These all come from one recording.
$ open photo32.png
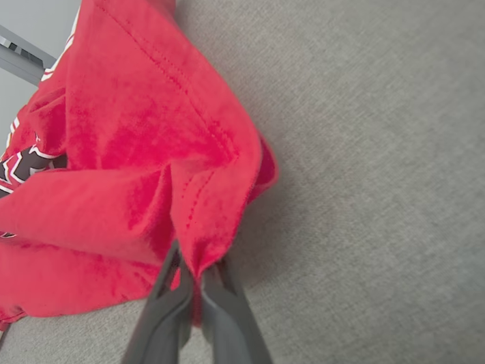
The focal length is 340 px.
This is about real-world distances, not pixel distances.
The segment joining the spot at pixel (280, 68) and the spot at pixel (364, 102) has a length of forty-three millimetres.
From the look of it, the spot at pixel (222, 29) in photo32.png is one hundred eighty-three millimetres from the camera.
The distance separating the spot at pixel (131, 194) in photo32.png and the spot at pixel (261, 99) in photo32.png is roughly seventy-one millimetres.
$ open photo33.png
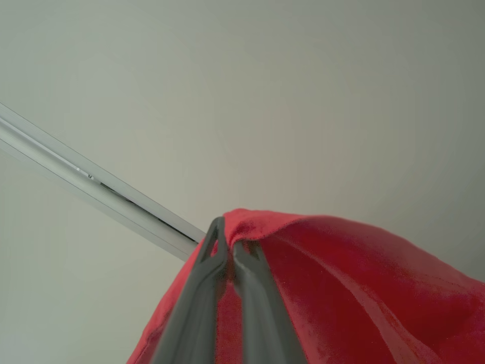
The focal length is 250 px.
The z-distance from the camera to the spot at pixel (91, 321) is five hundred four millimetres.
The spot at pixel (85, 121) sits three hundred forty-seven millimetres from the camera.
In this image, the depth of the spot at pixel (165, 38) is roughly two hundred ninety millimetres.
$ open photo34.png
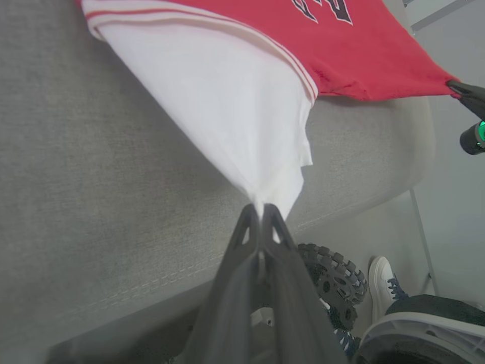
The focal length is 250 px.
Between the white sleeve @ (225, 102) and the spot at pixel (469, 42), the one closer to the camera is the white sleeve @ (225, 102).
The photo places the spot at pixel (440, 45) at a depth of eight hundred eight millimetres.
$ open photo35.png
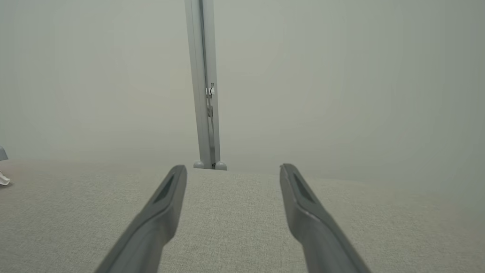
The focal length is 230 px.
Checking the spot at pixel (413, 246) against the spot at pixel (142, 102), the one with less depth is the spot at pixel (413, 246).
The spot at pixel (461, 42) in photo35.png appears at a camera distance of five hundred two millimetres.
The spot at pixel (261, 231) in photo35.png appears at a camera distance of two hundred eighty-nine millimetres.
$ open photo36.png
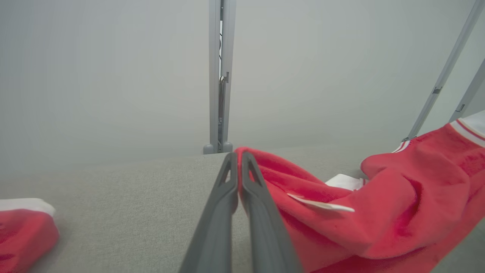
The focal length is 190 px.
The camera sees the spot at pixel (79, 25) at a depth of four hundred sixteen millimetres.
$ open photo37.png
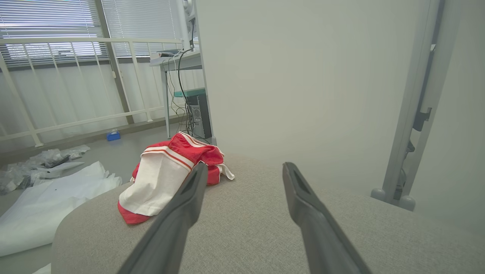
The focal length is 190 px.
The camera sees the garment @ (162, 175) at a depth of three hundred thirty-nine millimetres.
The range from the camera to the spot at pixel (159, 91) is two thousand two hundred thirteen millimetres.
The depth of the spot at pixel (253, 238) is two hundred seventy millimetres.
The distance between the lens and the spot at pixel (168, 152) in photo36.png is six hundred thirty-eight millimetres.
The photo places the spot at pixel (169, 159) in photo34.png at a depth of one hundred fifty-three millimetres.
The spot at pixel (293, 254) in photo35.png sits two hundred fifty-eight millimetres from the camera.
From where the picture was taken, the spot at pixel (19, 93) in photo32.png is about six hundred six millimetres away.
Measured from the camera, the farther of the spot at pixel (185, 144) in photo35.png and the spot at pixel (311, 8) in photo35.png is the spot at pixel (185, 144) in photo35.png.
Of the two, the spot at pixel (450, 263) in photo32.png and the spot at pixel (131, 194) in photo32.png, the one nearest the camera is the spot at pixel (450, 263) in photo32.png.
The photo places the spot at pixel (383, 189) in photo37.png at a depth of five hundred thirty-nine millimetres.
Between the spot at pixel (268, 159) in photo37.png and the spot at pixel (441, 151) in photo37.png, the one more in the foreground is the spot at pixel (441, 151) in photo37.png.
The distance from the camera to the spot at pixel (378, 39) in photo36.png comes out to six hundred sixty-five millimetres.
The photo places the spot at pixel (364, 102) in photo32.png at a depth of one hundred twenty-six millimetres.
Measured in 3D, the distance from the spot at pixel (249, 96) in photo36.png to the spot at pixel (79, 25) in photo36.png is four hundred seventy-nine millimetres.
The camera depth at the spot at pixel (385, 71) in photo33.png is two hundred seventy millimetres.
